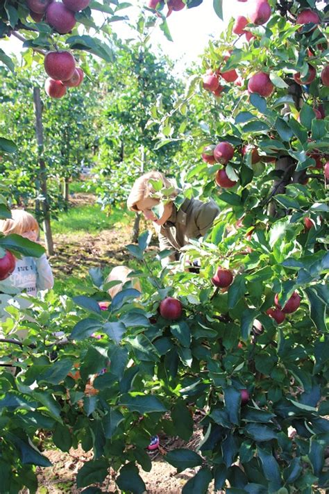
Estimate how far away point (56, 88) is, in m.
1.373
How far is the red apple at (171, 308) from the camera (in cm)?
114.8
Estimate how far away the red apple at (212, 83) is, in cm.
164.8
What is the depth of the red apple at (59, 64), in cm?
110.7
